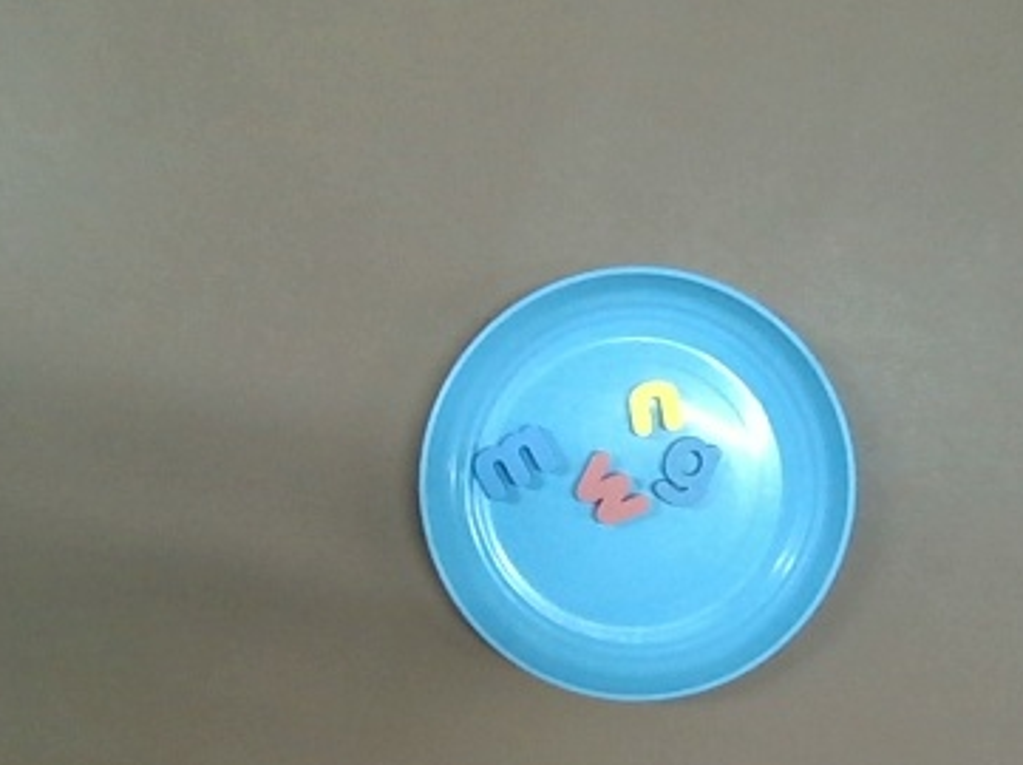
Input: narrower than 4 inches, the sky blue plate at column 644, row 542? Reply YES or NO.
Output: NO
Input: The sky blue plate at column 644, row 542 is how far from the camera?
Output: 20.3 inches or so.
